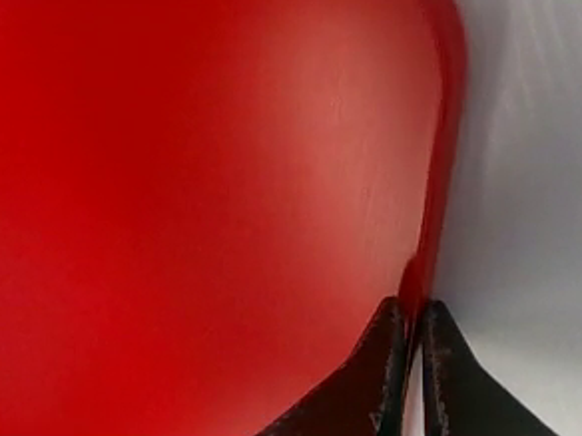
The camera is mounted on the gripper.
Operator: Need to know the nearer one: the spot at (575, 110) or the spot at (102, 38).
Robot: spot at (575, 110)
Operator: The spot at (469, 42) nearer to the lens than the spot at (94, 98)? True or false?
Robot: true
Operator: Guess how far the spot at (367, 10) is from the lens. (Unit: inches)
Robot: 4.8
Operator: In this picture, how far from the camera is the spot at (419, 347)? (Unit: inches)
Robot: 4.6
Operator: Depth to the spot at (301, 62), please. (Unit: inches)
Robot: 5.1
Operator: I need the actual distance from the spot at (102, 38) to the spot at (94, 98), not the on-screen one. (Unit: inches)
Robot: 0.5
